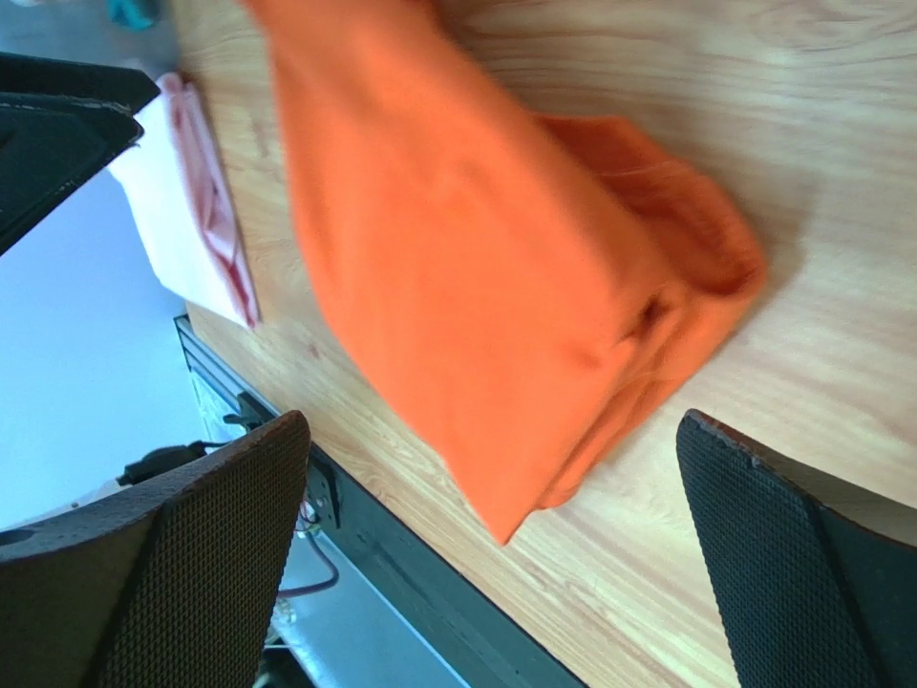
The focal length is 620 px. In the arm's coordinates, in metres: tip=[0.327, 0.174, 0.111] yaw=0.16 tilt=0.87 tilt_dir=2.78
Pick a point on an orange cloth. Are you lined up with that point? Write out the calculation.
Orange cloth: at (534, 259)
Where the gripper would land if lowered vertically: (661, 321)
Offset right in the picture ≈ -0.044 m
Offset up in the picture ≈ 0.012 m
Picture right, in the arm's axes = (cos(yaw), sin(yaw)) = (cos(0.16), sin(0.16)) = (0.987, 0.159)
Picture up, in the arm's axes = (-sin(yaw), cos(yaw)) = (-0.159, 0.987)
Move = offset right * picture right + offset up * picture up = -0.044 * (0.987, 0.159) + 0.012 * (-0.159, 0.987) = (-0.045, 0.005) m
Target = tip + move = (0.327, 0.174) + (-0.045, 0.005) = (0.282, 0.179) m
Length of the move = sqrt((-0.045)^2 + 0.005^2) = 0.045 m
Lined up (within 0.02 m)? 0.045 >= 0.02, so no
